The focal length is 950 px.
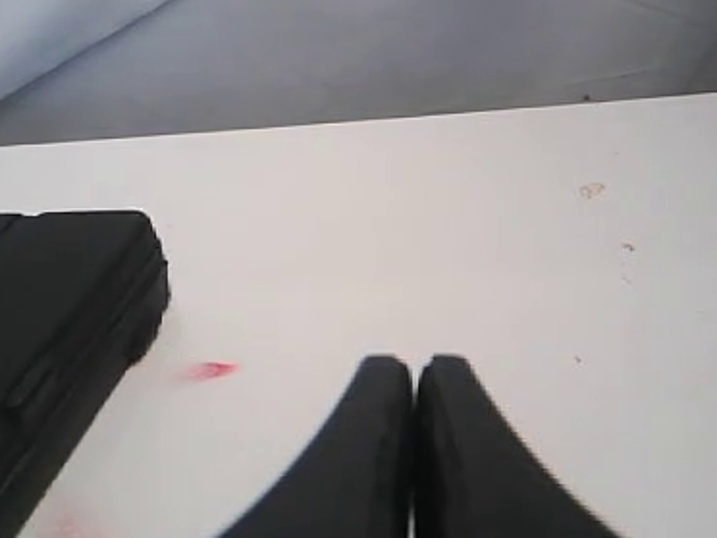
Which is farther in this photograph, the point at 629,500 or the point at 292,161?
the point at 292,161

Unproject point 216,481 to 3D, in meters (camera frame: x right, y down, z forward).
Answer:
(-0.061, 0.092, 0.426)

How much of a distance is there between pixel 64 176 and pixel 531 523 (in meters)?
0.681

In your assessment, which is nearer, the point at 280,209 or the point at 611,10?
the point at 280,209

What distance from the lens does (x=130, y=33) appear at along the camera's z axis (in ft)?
3.450

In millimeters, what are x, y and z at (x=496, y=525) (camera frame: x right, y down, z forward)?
(11, 20, 77)

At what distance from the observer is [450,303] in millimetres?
513

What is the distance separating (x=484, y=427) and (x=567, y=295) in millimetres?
419

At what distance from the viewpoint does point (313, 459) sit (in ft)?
0.296

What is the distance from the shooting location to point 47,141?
114.1cm

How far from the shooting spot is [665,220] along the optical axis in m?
0.554

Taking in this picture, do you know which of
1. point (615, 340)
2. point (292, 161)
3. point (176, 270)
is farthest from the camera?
point (292, 161)

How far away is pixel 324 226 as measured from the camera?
1.970 feet

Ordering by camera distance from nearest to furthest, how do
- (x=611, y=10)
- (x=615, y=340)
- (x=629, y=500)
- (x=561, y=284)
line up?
(x=629, y=500) → (x=615, y=340) → (x=561, y=284) → (x=611, y=10)

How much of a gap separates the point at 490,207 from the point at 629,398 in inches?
7.58

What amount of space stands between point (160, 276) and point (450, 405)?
0.432 m

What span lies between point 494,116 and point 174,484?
39.3 centimetres

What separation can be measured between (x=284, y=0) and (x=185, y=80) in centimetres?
15.1

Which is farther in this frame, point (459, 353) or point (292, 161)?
point (292, 161)

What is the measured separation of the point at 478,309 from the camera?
505 mm

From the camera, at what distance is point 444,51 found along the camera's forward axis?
102.4 cm

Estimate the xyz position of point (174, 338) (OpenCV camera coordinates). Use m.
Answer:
(-0.099, 0.037, 0.520)

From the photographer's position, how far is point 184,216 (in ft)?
2.082
